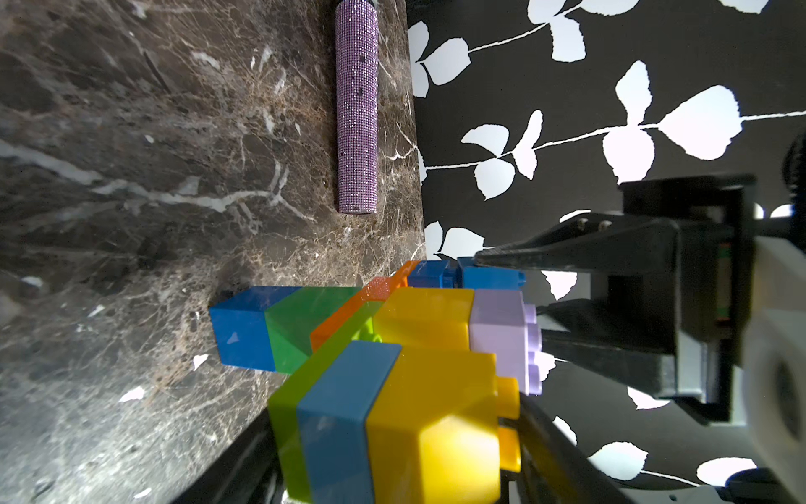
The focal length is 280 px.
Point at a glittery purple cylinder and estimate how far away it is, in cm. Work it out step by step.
Pixel: (351, 116)
Edges: (336, 106), (377, 106)
Size in pixels = 377 - 336 = 41 px
Real size: about 3.7 cm
Depth = focal length * real size / size in pixels = 280 * 3.7 / 41 = 25.3 cm
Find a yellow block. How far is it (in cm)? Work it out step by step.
Pixel: (423, 317)
Edges: (376, 313), (469, 320)
Size in pixels = sqrt((469 - 376)^2 + (320 - 313)^2) = 93 px
Real size: about 3.6 cm
Depth = focal length * real size / size in pixels = 280 * 3.6 / 93 = 10.8 cm
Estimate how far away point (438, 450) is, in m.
0.064
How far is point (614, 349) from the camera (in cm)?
12.7
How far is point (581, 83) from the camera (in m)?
0.514
